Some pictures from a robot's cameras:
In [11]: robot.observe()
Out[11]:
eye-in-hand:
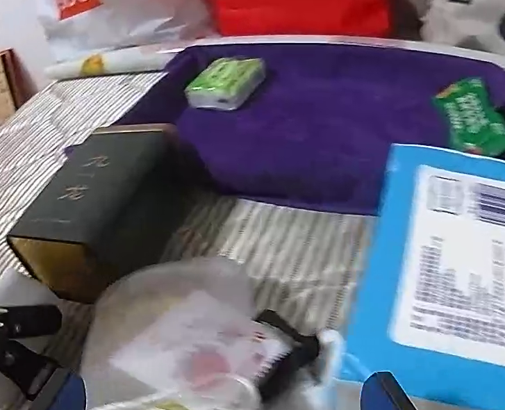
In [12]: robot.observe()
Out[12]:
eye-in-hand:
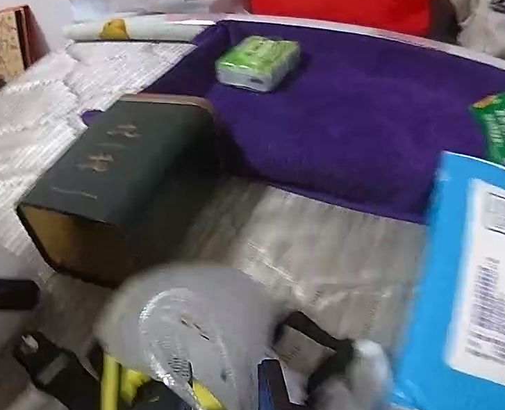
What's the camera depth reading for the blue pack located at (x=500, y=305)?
15 centimeters.
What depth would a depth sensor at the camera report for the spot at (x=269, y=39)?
41 centimeters.
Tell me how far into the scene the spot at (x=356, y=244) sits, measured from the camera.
26 centimeters.
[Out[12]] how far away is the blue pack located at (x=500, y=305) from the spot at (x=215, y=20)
43 centimeters.
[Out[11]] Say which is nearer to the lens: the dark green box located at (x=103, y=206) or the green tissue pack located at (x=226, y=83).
The dark green box.
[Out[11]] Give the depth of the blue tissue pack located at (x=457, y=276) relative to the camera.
17 centimeters.
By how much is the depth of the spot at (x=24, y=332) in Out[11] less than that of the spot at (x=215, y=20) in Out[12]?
27 centimeters.
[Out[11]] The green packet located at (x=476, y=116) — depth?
32 centimeters.
